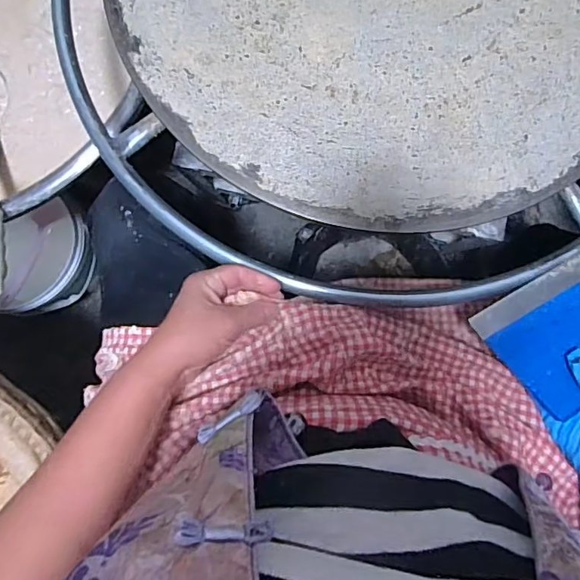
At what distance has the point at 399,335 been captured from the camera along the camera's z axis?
501 millimetres

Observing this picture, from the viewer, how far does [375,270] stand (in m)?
0.904

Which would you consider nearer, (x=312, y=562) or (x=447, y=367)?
(x=312, y=562)

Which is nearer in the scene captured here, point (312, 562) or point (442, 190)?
point (312, 562)

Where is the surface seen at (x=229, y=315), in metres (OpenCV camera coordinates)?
(-0.049, 0.015, 0.432)

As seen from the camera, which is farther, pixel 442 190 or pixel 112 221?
pixel 112 221

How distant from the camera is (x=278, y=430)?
14.27 inches

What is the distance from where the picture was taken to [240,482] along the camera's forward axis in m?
0.274

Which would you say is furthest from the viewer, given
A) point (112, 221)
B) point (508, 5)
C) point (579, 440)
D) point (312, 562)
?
point (112, 221)

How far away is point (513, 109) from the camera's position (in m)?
0.429

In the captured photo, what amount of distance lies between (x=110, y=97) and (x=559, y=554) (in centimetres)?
68.0

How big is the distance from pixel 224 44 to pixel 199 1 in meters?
0.051

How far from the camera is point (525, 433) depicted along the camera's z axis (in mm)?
474

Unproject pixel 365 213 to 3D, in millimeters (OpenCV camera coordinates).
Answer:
(70, -74, 441)

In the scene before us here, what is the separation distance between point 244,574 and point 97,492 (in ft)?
0.602

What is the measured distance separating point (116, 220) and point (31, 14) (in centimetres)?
35.6

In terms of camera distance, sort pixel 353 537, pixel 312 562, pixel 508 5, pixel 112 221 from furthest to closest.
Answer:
pixel 112 221 > pixel 508 5 > pixel 353 537 > pixel 312 562

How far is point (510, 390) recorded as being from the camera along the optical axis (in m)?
0.502

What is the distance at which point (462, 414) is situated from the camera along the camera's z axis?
1.588 ft

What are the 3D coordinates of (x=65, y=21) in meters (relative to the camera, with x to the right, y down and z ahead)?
(-0.237, -0.287, 0.496)

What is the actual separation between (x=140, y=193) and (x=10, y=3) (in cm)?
41.2

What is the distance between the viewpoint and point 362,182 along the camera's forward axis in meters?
0.440

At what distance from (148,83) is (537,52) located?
0.377 m
